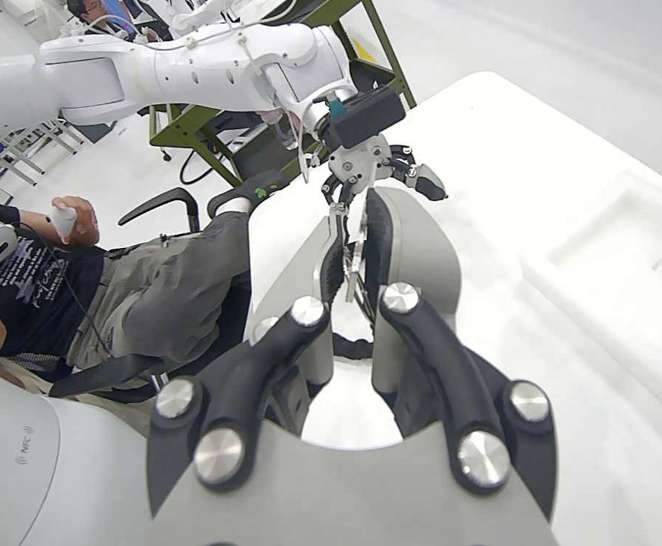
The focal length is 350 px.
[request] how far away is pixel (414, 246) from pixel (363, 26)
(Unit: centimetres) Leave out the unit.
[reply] 310
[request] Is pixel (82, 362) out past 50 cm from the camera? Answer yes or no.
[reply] yes
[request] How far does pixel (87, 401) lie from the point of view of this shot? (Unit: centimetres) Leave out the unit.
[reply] 87
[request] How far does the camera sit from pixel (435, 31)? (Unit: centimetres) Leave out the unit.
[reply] 189
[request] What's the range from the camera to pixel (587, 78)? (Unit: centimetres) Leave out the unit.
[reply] 115
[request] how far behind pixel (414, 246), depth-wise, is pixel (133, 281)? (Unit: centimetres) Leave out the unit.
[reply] 81
